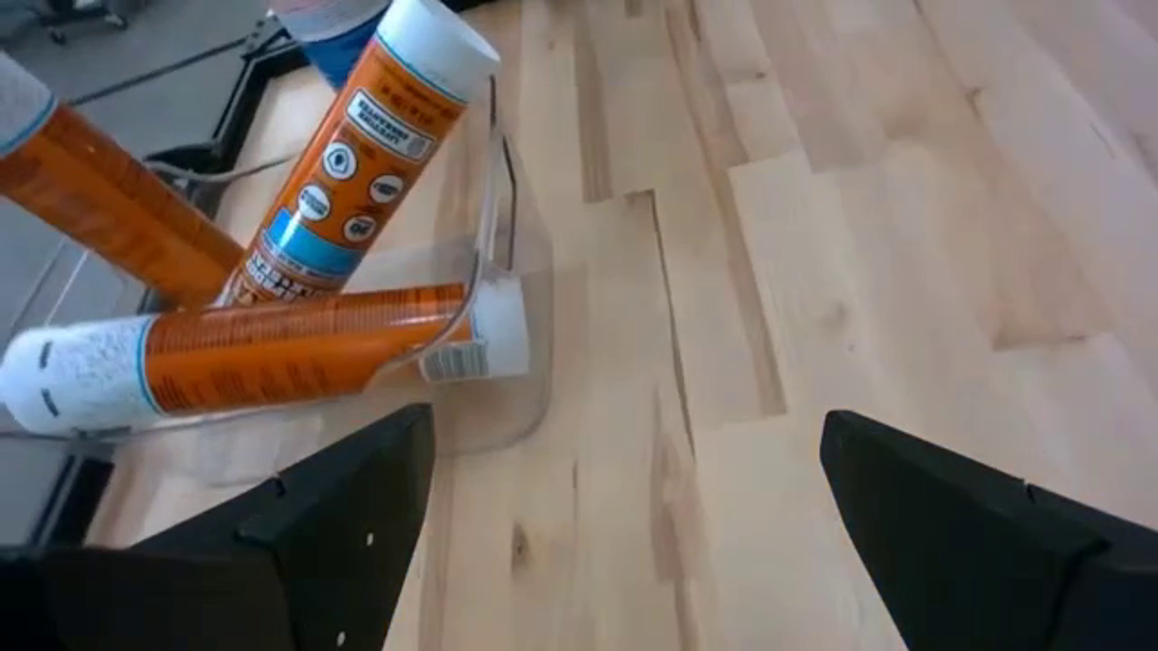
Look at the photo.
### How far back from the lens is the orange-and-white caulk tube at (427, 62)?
9.5 inches

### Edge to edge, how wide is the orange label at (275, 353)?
1.7 inches

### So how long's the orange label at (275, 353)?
4.9 inches

